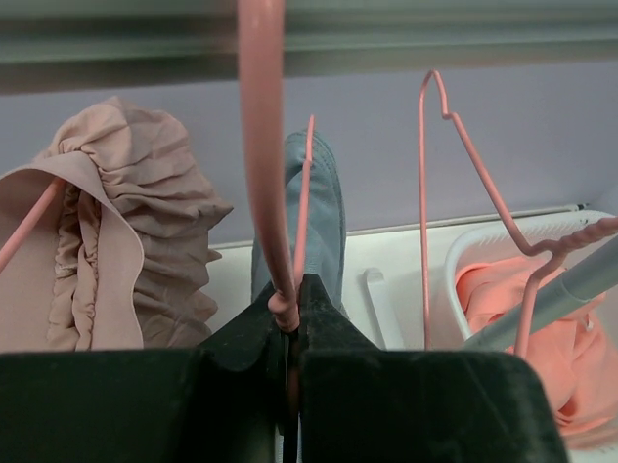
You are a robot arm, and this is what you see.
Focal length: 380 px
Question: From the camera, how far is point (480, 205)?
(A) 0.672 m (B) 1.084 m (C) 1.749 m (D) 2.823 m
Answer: (A)

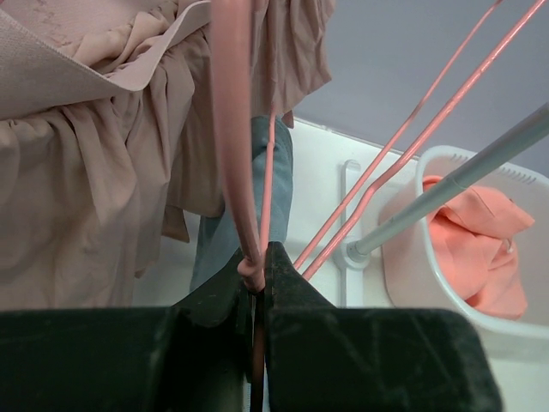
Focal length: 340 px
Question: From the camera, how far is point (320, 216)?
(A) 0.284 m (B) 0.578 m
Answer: (B)

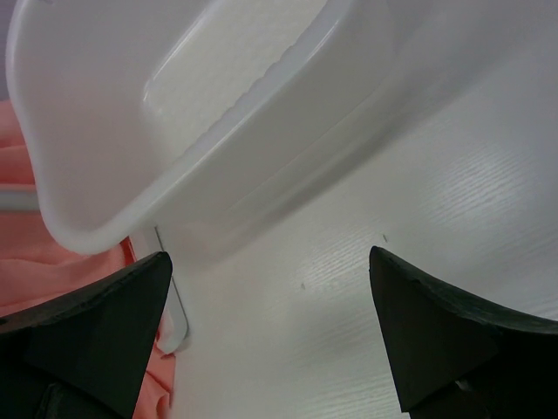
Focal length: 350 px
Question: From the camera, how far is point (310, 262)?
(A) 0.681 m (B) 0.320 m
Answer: (B)

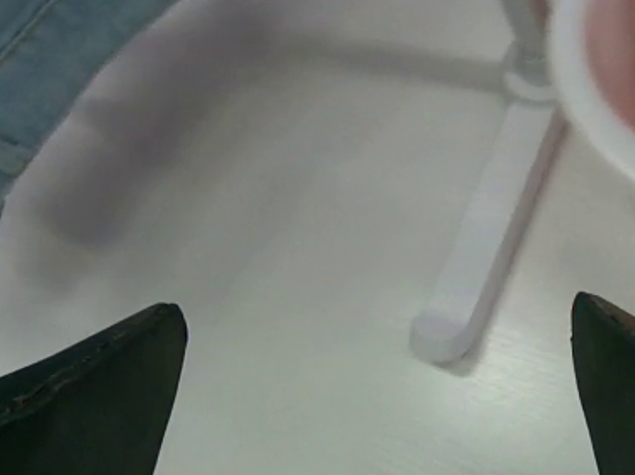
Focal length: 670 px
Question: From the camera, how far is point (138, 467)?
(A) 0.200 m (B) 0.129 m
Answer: (B)

